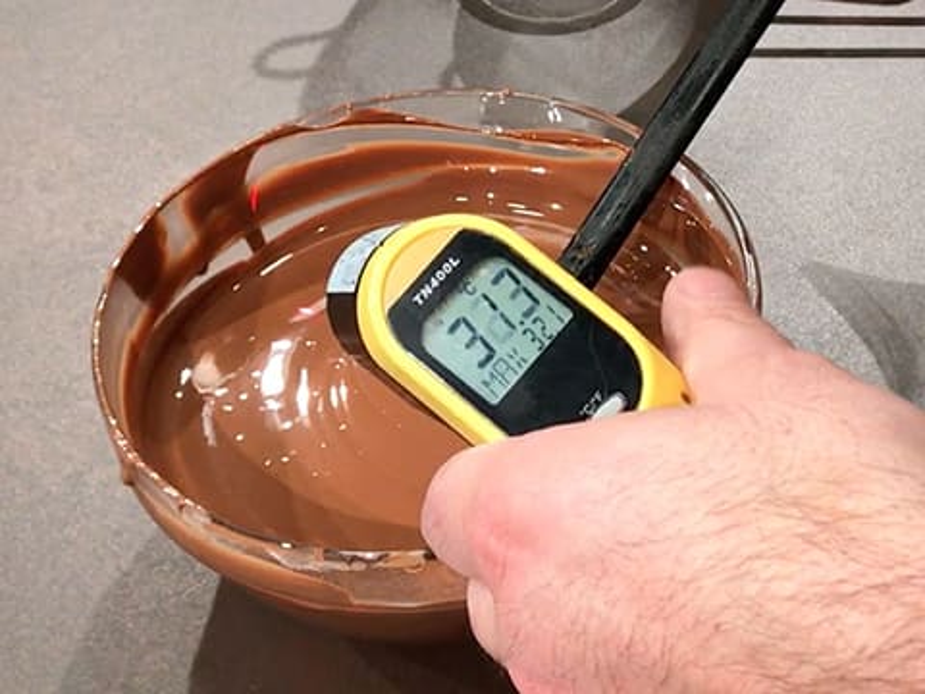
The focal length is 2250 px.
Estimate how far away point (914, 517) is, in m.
0.481
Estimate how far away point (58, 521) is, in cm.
70.9
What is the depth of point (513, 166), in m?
0.743
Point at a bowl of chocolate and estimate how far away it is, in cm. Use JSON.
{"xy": [278, 363], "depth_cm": 70.2}
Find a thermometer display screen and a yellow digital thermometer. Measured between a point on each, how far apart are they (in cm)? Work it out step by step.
Thermometer display screen: pixel (494, 326), depth ≈ 58.3 cm
Yellow digital thermometer: pixel (490, 330), depth ≈ 58.3 cm
Offset across the image ≈ 0.1 cm
Depth offset = 58.3 − 58.3 = 0.0 cm
Total distance = √(offset across the image² + depth offset²) = √(0.1² + 0.0²) = 0.1 cm
